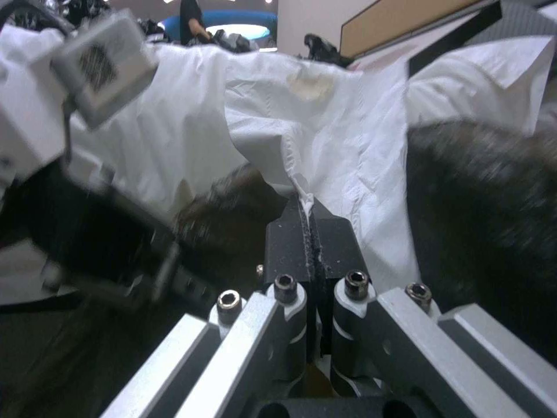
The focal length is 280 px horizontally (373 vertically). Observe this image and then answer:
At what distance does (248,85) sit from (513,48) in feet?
1.72

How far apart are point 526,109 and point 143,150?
650mm

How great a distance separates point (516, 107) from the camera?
510 millimetres

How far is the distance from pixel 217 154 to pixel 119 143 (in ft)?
0.41

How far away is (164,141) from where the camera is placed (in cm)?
36.9

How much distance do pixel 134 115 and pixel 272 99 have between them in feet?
0.63

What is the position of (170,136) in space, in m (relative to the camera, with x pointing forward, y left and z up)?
(0.371, 0.143, 0.074)

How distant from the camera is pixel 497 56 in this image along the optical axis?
0.54 meters

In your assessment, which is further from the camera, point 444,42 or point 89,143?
point 444,42

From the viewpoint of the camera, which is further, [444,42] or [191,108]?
[444,42]

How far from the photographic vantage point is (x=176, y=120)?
1.225ft

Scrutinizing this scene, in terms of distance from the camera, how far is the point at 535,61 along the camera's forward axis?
20.07 inches

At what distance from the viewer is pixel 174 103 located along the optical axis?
374 mm

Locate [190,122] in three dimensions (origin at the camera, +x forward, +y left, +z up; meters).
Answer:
(0.383, 0.121, 0.091)

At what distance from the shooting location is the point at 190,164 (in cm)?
38.9

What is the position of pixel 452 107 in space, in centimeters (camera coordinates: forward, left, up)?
(50.7, -31.4, 14.1)

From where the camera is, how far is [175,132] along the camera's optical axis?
14.71 inches

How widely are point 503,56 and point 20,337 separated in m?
0.91

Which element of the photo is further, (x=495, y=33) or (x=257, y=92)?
(x=495, y=33)

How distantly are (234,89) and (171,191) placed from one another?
0.463 ft

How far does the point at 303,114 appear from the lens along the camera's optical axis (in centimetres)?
43.2
